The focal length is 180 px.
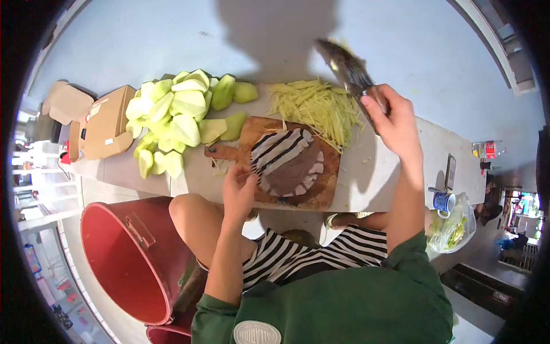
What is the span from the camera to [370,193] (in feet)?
1.78

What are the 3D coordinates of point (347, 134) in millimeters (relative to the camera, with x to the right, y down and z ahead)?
(204, -113, 516)

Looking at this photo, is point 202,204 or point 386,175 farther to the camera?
point 386,175

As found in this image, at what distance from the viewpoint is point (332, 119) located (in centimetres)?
45.6

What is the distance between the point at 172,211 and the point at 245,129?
289mm

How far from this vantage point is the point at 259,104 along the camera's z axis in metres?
0.51

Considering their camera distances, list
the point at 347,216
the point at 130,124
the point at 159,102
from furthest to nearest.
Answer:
the point at 347,216
the point at 130,124
the point at 159,102

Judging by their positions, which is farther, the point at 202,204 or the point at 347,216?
the point at 347,216

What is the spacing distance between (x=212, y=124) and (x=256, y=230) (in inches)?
23.00

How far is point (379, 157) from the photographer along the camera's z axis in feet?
1.78

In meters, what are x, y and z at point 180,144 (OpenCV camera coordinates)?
(-0.289, -0.074, 0.434)

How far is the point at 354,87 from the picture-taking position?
0.27 metres

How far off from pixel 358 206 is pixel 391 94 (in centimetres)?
40.8

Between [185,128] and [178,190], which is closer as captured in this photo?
[185,128]

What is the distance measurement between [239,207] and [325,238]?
68.7 cm

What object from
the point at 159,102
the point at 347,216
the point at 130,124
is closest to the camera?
the point at 159,102

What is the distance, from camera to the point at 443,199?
508 mm

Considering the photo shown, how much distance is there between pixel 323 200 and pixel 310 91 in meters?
0.31

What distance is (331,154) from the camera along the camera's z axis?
0.49 m

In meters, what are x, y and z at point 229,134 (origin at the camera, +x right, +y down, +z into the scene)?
(-0.151, -0.105, 0.484)

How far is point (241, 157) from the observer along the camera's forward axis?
0.48m

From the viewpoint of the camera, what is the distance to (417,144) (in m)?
0.21

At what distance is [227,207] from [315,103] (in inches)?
13.90
